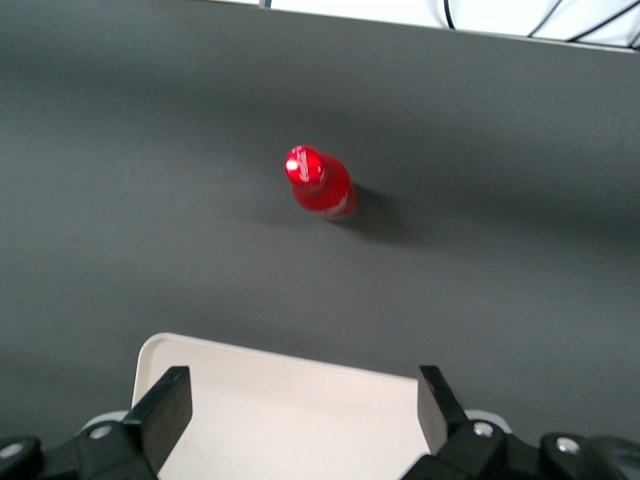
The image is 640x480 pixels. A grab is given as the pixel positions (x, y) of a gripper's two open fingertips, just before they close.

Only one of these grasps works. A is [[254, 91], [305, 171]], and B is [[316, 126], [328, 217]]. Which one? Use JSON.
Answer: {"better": "B", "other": "finger_hits_object"}

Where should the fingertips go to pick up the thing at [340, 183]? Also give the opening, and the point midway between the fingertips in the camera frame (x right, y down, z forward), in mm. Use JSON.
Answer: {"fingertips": [[289, 130], [338, 213]], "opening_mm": 73, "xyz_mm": [-8, -52, 289]}

